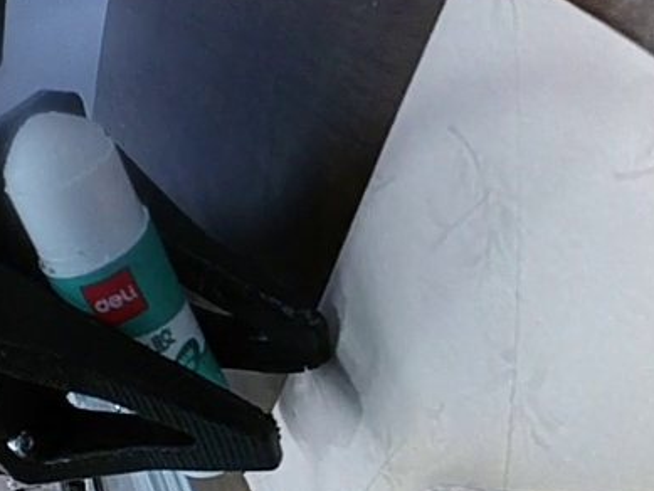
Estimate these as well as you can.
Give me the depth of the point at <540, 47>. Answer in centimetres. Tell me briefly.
From the viewpoint of this photo, the point at <540, 47> is 7.1cm away.

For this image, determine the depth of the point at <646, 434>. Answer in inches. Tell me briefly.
The point at <646, 434> is at a depth of 2.3in.

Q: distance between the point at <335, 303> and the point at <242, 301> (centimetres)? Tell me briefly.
The direct distance between the point at <335, 303> and the point at <242, 301> works out to 2.0cm.

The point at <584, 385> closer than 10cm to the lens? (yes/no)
yes

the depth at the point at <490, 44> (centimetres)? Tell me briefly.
Looking through the camera, the point at <490, 44> is about 7.9cm away.

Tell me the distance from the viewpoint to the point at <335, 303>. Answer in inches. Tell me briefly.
The point at <335, 303> appears at a camera distance of 4.7in.

